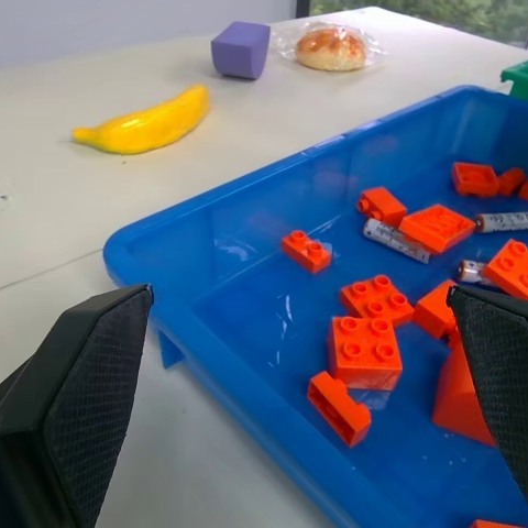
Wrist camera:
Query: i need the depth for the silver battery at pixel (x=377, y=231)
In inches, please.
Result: 11.4 inches.
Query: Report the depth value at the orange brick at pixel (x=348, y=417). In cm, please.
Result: Roughly 18.4 centimeters.
